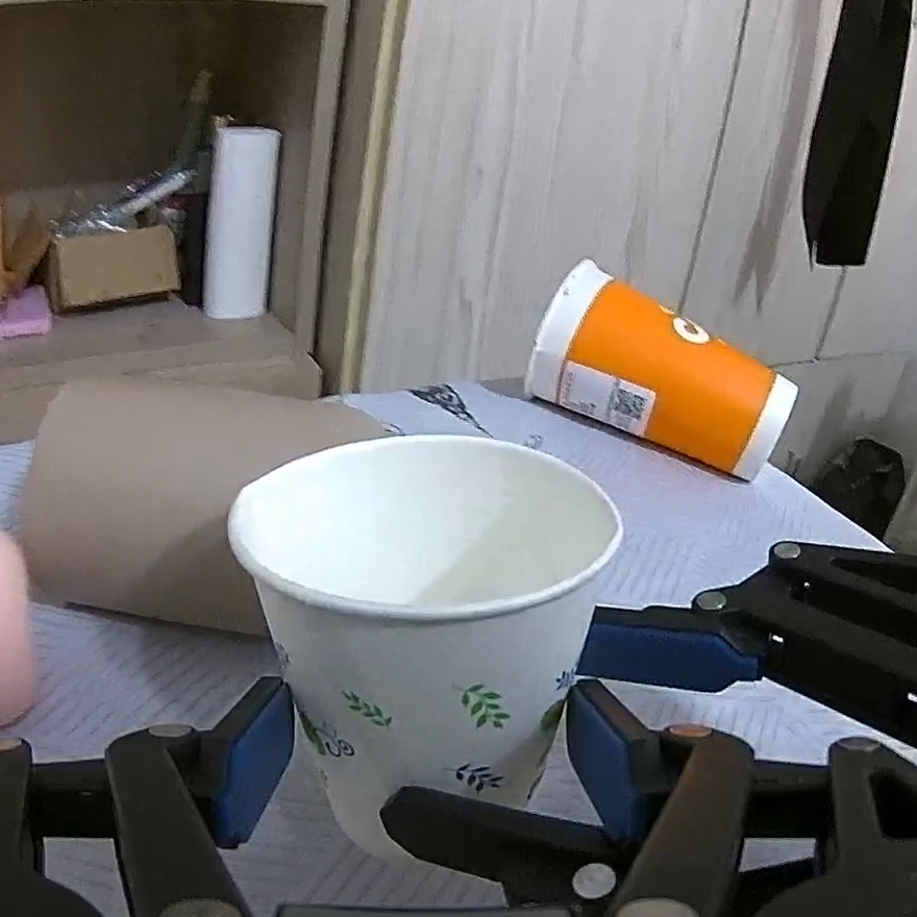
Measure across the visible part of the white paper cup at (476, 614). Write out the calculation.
Actual size ≈ 5.7 cm
Edge pixels: (288, 679), (598, 573)
Size in pixels = √((598 - 288)² + (679 - 573)²) = 328 px
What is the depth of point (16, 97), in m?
0.641
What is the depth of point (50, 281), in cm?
65.5
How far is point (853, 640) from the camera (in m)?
0.144
